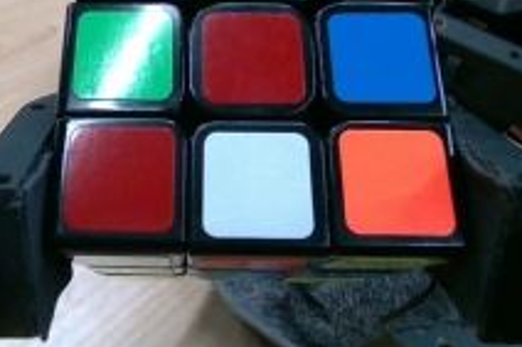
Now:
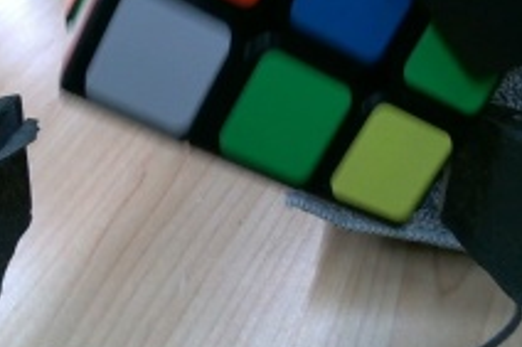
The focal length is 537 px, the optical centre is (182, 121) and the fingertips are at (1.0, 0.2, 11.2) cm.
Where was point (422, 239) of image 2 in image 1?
[273, 338]
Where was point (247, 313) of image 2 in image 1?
[118, 342]
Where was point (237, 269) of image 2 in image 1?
[121, 298]
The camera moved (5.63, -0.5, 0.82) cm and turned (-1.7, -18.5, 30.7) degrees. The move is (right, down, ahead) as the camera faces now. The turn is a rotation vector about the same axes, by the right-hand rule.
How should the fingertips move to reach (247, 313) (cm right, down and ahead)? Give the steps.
Same point in image 1: (118, 342)
Lens distortion: small
Corrected for the turn = (118, 342) rotated by (1.7, 18.5, -30.7) degrees = (408, 289)
Shift in x = 408 - 247 = 161 px
Pixels from centre = 408 - 182 = 226 px
Depth = (focal length · move right - pixels from centre · move ahead) / shift = (537 · 5.63 - 226 · 0.82) / 161 = (3023.31 - 185.32) / 161 = 2837.99 / 161 = 17.6 cm
Right of the camera = (x - centre x) · depth / focal length = (247 - 182) · 17.6 / 537 = 2.1 cm
Down from the camera = (y - centre y) · depth / focal length = (313 - 121) · 17.6 / 537 = 6.3 cm
From the fingertips = (right, down, depth) - fingertips = (2.1, 6.3, 17.6) - (1.0, 0.2, 11.2) = (1.1, 6.1, 6.4) cm
Between the fingers? no
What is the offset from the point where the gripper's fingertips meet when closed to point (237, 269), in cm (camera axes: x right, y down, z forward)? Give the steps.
Same point in image 1: (121, 298)
Lens distortion: small
Corrected for the turn = (121, 298) rotated by (1.7, 18.5, -30.7) degrees = (387, 248)
Shift in x = 387 - 237 = 150 px
Pixels from centre = 387 - 182 = 205 px
Depth = (focal length · move right - pixels from centre · move ahead) / shift = (537 · 5.63 - 205 · 0.82) / 150 = (3023.31 - 168.1) / 150 = 2855.21 / 150 = 19.0 cm
Right of the camera = (x - centre x) · depth / focal length = (237 - 182) · 19.0 / 537 = 1.9 cm
Down from the camera = (y - centre y) · depth / focal length = (269 - 121) · 19.0 / 537 = 5.2 cm
From the fingertips = (right, down, depth) - fingertips = (1.9, 5.2, 19.0) - (1.0, 0.2, 11.2) = (0.9, 5.0, 7.8) cm
Between the fingers? no
